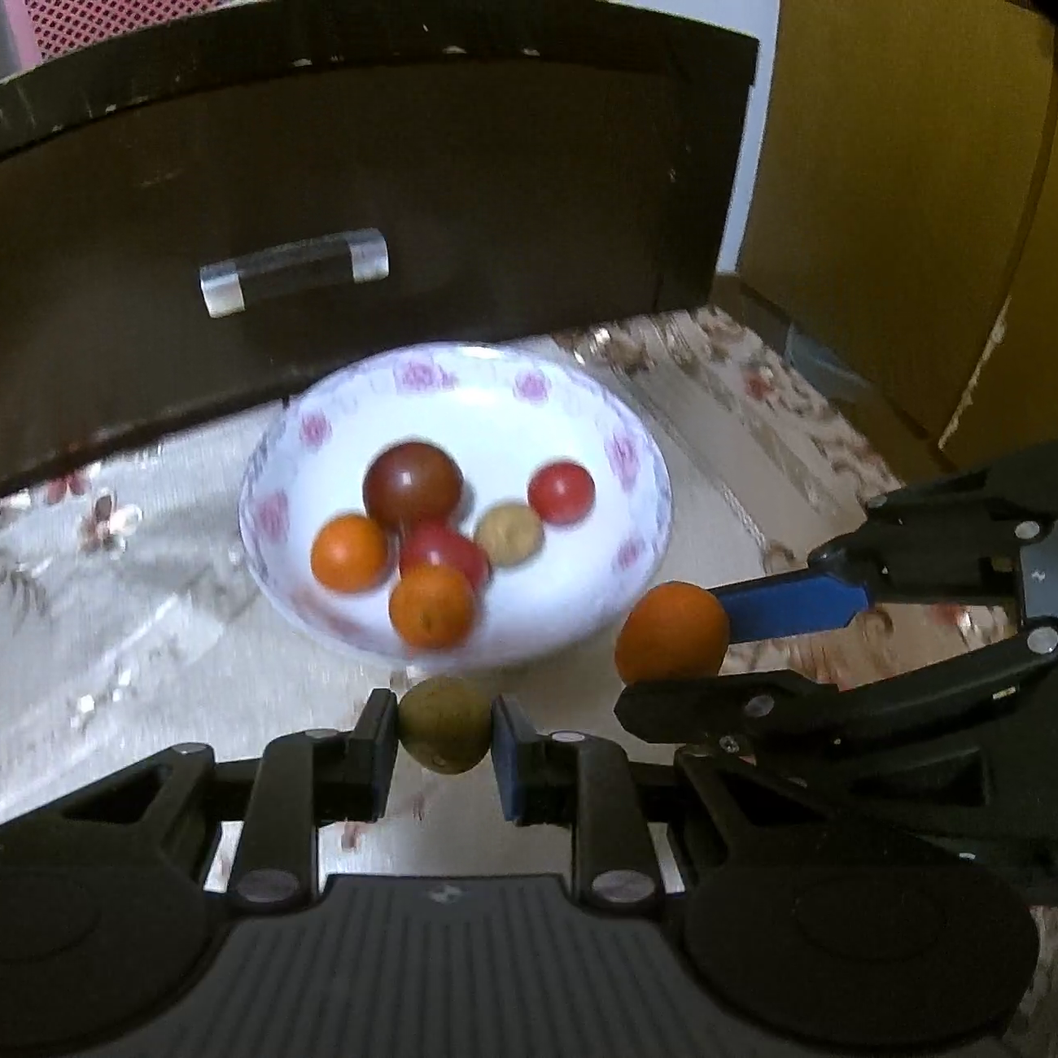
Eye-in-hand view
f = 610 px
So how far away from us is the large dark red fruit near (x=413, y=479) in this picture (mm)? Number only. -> 236
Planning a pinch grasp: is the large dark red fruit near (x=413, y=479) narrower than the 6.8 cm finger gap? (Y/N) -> Y
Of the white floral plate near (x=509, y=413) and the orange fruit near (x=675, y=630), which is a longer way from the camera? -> white floral plate
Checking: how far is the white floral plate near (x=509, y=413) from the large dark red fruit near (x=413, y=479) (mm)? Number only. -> 87
